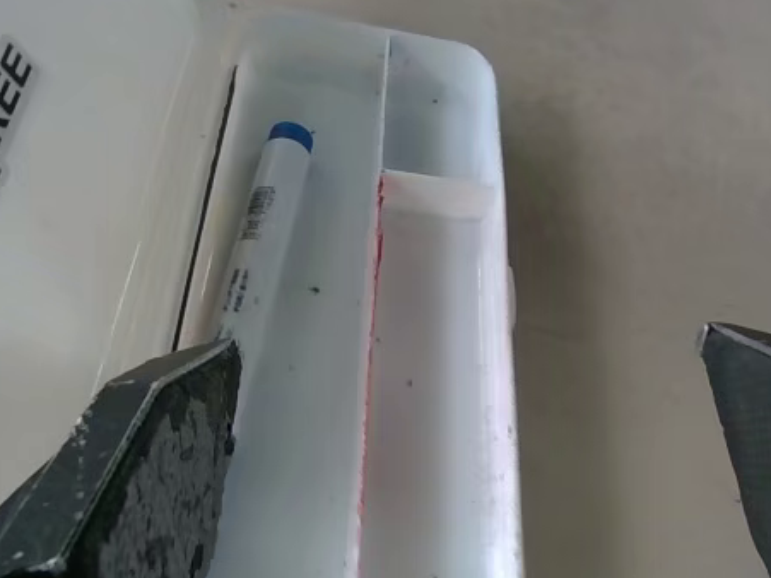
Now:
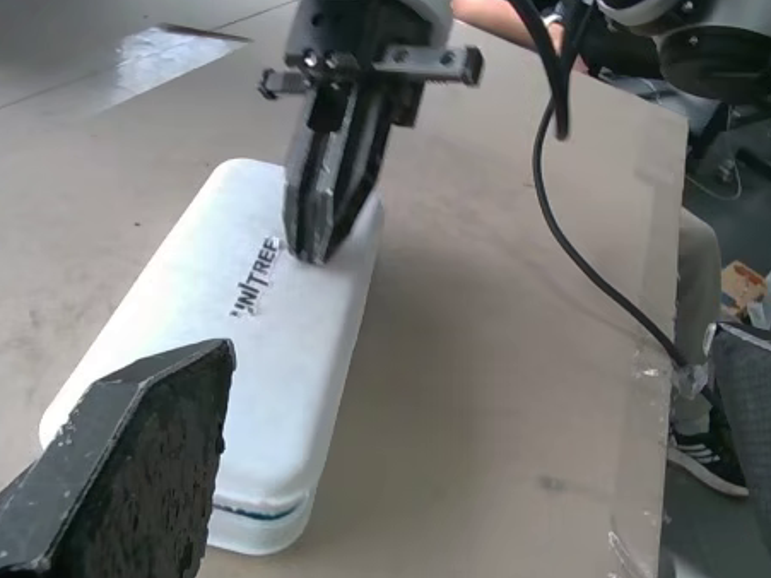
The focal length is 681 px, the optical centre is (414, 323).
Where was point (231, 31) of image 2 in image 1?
out of view
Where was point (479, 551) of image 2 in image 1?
out of view
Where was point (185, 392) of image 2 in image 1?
on the gripper
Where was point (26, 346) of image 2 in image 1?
hidden
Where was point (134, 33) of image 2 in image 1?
out of view
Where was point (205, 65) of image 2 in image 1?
out of view
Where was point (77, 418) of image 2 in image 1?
on the gripper
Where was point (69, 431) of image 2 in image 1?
on the gripper
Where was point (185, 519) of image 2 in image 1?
on the gripper
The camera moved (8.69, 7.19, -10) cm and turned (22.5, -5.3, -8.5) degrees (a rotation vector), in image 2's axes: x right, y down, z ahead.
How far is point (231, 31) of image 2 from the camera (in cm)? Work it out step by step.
Same point in image 1: out of view, so can't triangulate
Depth ≈ 50.1 cm
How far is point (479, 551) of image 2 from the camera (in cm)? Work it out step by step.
Same point in image 1: out of view, so can't triangulate
Depth ≈ 23.4 cm
